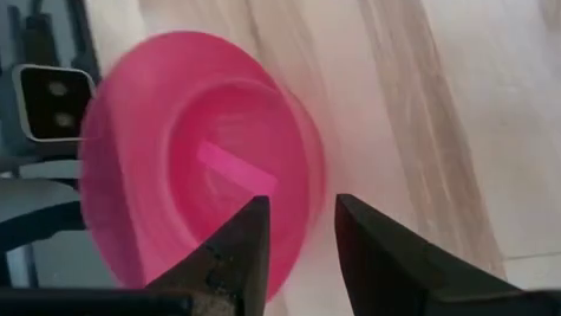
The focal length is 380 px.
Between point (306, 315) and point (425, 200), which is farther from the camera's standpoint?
point (306, 315)

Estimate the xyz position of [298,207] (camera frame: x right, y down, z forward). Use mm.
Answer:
(8, 22, 169)

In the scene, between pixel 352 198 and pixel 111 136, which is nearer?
pixel 352 198

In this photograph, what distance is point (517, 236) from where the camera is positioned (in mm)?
139

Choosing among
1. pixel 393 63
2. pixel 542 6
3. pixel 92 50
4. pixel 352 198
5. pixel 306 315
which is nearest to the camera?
pixel 352 198

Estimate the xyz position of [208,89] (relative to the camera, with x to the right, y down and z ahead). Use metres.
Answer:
(-0.035, -0.033, 0.181)

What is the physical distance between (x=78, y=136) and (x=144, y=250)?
0.261 feet

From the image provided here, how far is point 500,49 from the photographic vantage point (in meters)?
0.14

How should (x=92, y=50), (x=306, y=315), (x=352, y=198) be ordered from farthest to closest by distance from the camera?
(x=92, y=50), (x=306, y=315), (x=352, y=198)

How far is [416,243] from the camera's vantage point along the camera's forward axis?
0.08 meters

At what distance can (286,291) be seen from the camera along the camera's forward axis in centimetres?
18.7

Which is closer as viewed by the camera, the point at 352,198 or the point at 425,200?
the point at 352,198

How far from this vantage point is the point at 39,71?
20.7 centimetres

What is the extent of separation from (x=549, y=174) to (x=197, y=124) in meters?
0.14

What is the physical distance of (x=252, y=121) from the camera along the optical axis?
0.18 m

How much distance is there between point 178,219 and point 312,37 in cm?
11.0

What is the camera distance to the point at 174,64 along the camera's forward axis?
7.08 inches

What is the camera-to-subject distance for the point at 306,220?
168mm

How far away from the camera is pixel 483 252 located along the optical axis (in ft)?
0.47

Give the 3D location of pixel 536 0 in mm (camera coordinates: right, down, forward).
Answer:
(87, -54, 131)

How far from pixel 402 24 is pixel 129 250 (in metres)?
0.16

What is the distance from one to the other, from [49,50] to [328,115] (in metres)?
0.18
